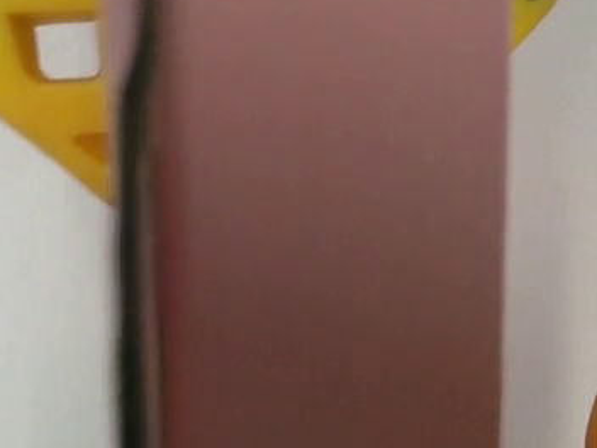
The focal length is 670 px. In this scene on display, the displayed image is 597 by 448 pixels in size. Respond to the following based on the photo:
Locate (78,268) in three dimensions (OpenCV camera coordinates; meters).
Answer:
(-0.103, 0.021, 0.305)

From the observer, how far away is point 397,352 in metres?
0.06

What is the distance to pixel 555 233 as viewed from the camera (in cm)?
20.0

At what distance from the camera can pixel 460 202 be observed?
6.2 centimetres

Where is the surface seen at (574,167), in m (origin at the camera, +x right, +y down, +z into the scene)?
(0.079, -0.017, 0.199)

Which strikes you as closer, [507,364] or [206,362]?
[206,362]

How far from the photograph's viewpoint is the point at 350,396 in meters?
0.06

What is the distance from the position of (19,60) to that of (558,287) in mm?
164

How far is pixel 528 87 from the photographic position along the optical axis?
20.9 cm

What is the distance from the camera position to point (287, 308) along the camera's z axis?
59mm

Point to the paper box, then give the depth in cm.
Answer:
(329, 196), 5.8 cm

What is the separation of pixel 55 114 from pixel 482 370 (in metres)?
0.06

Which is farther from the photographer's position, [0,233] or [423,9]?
[0,233]

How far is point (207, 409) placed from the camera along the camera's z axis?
5.9 centimetres

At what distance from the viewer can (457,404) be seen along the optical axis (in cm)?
6.6

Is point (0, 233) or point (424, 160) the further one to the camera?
point (0, 233)
